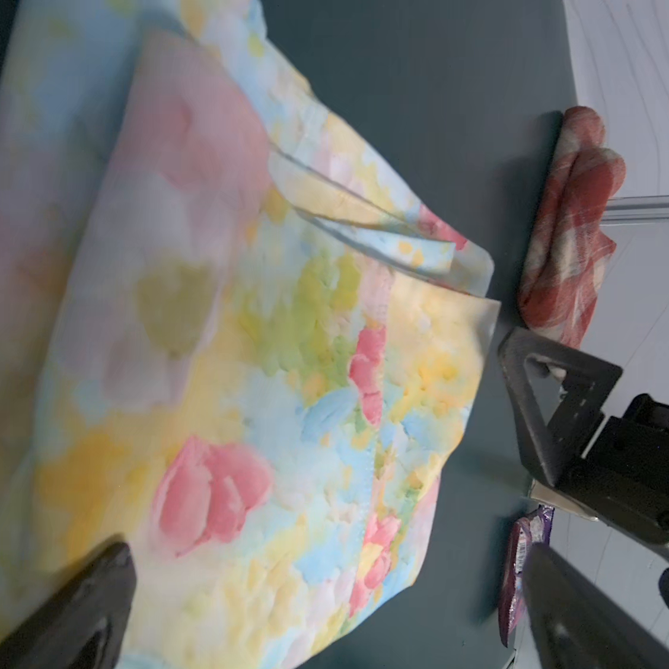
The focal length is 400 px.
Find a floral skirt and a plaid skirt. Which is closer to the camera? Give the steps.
Floral skirt: pixel (225, 369), depth ≈ 10.4 cm
Plaid skirt: pixel (570, 235), depth ≈ 38.1 cm
Depths: 10.4 < 38.1
Closer: floral skirt
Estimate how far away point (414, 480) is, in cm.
21.1
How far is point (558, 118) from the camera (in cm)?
43.2
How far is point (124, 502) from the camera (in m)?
0.084
